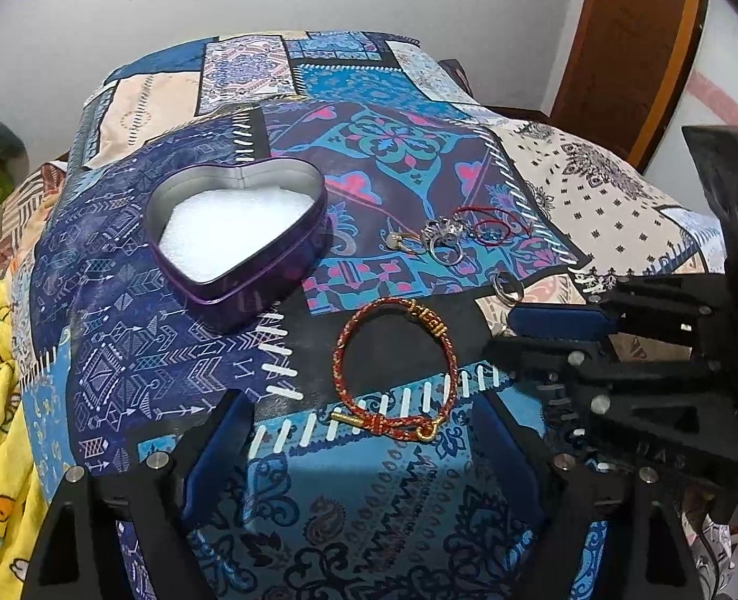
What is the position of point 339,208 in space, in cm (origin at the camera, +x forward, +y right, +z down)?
(19.9, -1.9, -5.8)

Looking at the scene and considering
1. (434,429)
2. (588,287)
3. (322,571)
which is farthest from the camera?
(588,287)

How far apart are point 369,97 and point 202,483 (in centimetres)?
55.1

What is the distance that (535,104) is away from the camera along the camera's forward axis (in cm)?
171.8

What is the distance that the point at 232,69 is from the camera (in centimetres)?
46.6

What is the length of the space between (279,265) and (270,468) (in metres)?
0.086

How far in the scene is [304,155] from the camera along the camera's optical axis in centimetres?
20.9

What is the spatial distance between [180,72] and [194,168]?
1.668 ft

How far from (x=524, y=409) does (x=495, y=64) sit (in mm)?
2004

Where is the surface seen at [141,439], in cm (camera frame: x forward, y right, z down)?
(10.0, -9.4, 5.7)

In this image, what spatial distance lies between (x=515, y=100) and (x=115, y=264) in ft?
7.415

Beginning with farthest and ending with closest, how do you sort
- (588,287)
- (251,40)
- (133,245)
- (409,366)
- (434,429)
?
1. (251,40)
2. (588,287)
3. (133,245)
4. (409,366)
5. (434,429)

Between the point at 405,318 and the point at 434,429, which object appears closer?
the point at 434,429

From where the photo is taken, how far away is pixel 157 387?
0.114 m

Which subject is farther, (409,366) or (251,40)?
(251,40)

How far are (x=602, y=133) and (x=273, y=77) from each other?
6.241ft

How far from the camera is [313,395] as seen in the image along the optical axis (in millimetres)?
123

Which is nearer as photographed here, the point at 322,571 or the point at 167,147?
the point at 322,571

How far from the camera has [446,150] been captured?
230 millimetres

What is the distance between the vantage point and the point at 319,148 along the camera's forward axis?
0.212 metres

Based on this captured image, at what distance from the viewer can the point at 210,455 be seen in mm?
74

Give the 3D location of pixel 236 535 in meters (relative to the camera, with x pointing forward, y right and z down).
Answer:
(0.084, -0.046, 0.082)

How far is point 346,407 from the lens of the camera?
0.399 feet
